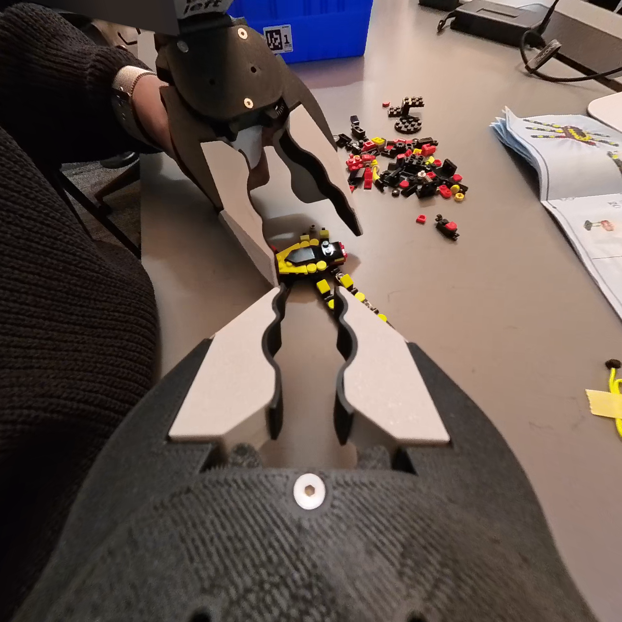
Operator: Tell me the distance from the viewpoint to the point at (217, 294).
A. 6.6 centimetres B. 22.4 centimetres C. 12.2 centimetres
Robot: B
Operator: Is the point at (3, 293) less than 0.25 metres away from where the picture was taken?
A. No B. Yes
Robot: B
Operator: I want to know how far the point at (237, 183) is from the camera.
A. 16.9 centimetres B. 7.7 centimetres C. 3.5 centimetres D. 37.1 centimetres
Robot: A
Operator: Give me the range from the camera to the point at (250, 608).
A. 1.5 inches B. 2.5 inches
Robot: A
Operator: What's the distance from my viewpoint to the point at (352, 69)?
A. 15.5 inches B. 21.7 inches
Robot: A
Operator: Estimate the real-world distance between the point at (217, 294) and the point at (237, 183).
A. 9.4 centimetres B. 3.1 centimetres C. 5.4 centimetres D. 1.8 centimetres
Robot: A
